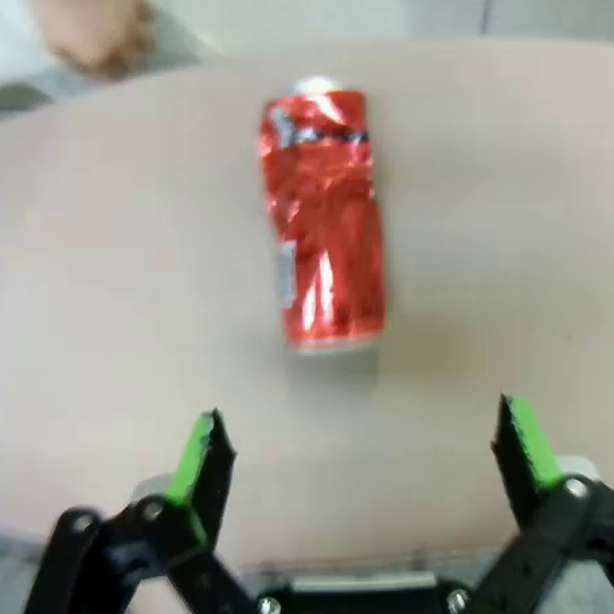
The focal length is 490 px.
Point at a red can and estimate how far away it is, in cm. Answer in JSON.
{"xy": [313, 136], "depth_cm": 22.4}
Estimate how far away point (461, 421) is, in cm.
27.4
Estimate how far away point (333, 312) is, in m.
0.226
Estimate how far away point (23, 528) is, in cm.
30.3
